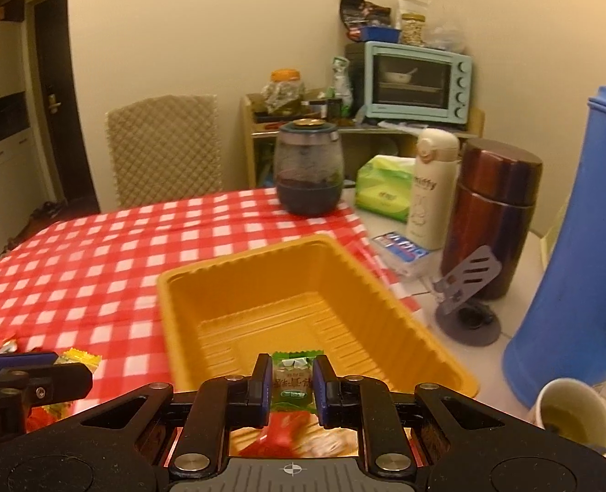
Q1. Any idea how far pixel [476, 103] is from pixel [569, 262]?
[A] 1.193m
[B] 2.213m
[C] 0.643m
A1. [A]

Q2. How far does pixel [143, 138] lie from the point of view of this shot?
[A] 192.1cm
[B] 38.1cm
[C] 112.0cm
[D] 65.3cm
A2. [C]

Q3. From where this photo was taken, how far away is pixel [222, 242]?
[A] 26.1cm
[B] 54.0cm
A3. [B]

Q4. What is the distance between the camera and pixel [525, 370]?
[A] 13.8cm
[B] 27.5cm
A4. [B]

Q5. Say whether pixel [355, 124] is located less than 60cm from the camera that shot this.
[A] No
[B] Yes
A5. [A]

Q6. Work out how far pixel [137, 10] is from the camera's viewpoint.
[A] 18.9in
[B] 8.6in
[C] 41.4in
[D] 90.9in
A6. [C]

